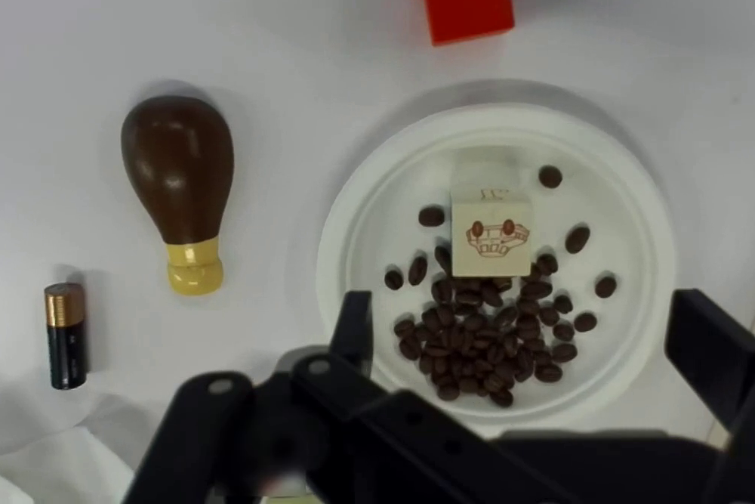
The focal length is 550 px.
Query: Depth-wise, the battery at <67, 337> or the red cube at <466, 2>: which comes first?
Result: It's the red cube.
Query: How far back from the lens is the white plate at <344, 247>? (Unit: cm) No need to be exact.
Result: That's 23 cm.
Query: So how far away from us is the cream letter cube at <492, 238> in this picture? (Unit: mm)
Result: About 207 mm from the camera.
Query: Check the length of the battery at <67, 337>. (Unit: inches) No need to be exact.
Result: 2 in end to end.
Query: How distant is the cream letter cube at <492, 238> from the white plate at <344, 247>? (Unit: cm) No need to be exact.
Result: roughly 7 cm
